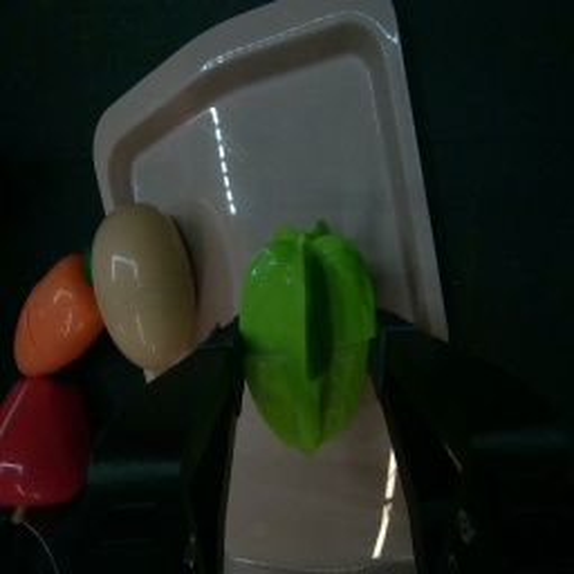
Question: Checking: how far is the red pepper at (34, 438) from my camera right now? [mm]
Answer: 180 millimetres.

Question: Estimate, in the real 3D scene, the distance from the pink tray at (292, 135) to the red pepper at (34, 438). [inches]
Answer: 6.8 inches.

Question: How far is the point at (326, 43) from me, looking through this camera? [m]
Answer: 0.138 metres.

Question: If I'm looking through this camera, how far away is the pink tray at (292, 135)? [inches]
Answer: 5.9 inches.

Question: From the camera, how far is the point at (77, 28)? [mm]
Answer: 173 millimetres.

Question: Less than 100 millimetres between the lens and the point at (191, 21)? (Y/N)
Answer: N.

